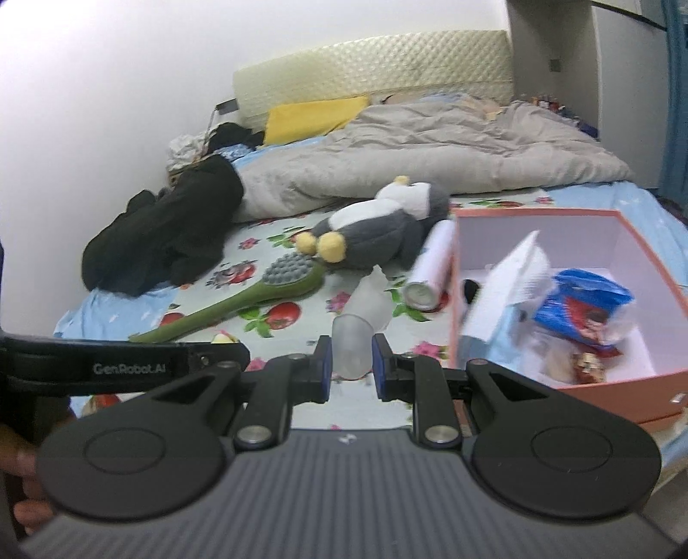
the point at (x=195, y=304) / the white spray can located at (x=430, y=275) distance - 474 mm
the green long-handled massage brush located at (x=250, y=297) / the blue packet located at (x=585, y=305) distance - 547 mm
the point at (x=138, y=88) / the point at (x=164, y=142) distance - 421 mm
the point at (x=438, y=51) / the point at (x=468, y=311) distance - 1843 mm
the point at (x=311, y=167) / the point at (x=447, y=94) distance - 781 mm
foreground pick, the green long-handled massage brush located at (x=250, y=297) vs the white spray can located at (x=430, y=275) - the white spray can
